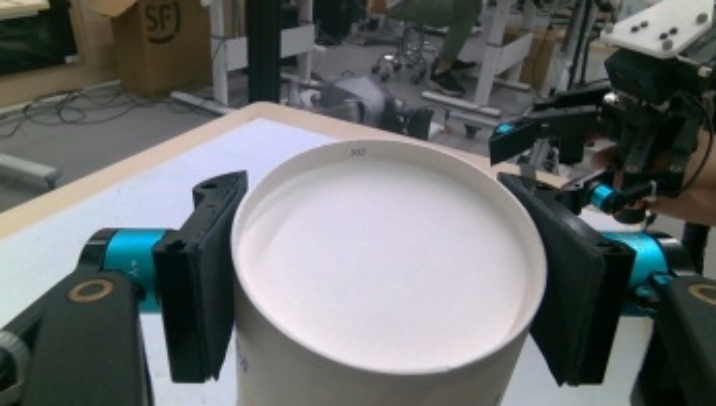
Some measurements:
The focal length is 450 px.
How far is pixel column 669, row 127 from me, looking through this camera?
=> 30.7 cm
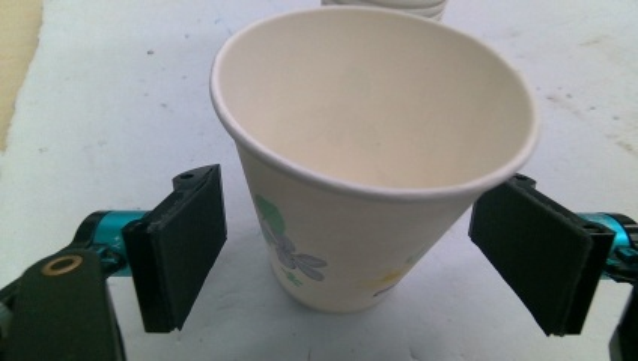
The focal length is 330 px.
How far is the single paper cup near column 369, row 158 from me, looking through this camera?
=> 10.7 cm
